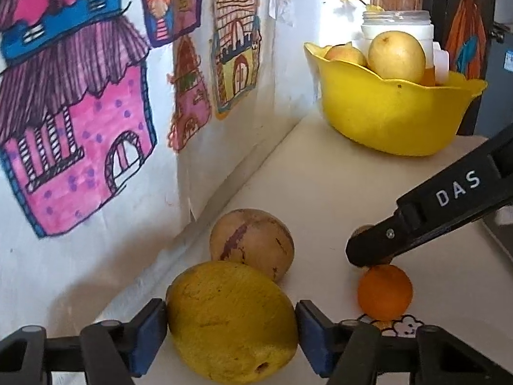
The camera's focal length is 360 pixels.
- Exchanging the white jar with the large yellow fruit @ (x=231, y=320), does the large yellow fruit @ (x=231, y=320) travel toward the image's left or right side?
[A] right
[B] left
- A
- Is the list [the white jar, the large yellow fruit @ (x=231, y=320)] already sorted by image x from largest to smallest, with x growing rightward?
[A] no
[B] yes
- B
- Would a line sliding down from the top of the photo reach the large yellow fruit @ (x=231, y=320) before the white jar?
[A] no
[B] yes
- A
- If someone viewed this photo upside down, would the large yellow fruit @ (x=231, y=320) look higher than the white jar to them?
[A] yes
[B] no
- A
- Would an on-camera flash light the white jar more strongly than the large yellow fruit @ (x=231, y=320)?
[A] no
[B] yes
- A
